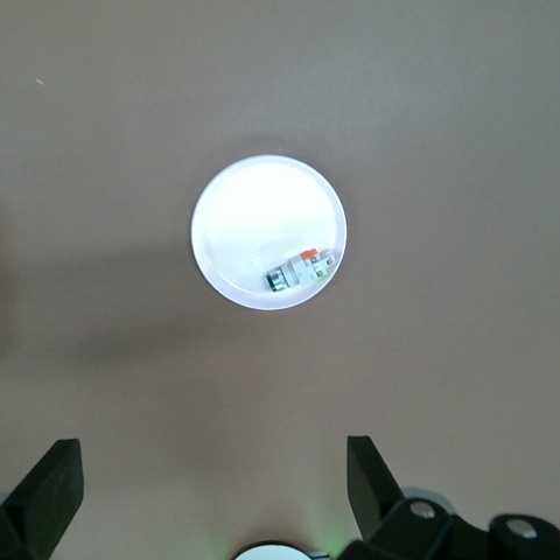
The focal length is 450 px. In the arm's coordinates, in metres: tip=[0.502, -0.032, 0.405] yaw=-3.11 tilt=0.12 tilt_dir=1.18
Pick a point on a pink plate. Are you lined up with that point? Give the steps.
Pink plate: at (267, 231)
Spot straight below the gripper: (248, 255)
Offset right in the picture ≈ 0.023 m
Offset up in the picture ≈ 0.030 m
Picture right, in the arm's axes = (cos(yaw), sin(yaw)) = (cos(-3.11), sin(-3.11)) = (-1.000, -0.032)
Picture up, in the arm's axes = (-sin(yaw), cos(yaw)) = (0.032, -1.000)
Move = offset right · picture right + offset up · picture up = 0.023 · (-1.000, -0.032) + 0.030 · (0.032, -1.000) = (-0.022, -0.031) m
Goal = tip + move = (0.502, -0.032) + (-0.022, -0.031) = (0.480, -0.063) m
Length of the move = √((-0.022)² + (-0.031)²) = 0.038 m
Lined up (within 0.02 m)? 0.038 ≥ 0.02, so no
